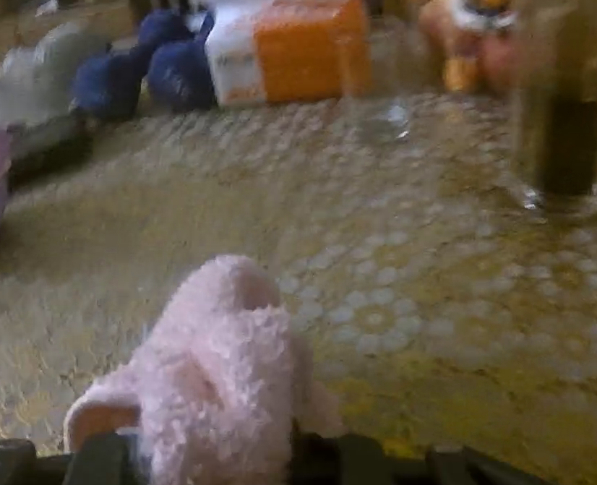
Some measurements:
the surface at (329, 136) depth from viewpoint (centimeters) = 39
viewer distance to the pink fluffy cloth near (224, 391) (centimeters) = 10
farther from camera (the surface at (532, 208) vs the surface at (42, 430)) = surface at (532, 208)
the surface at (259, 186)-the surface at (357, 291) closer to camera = surface at (357, 291)
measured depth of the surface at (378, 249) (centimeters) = 29
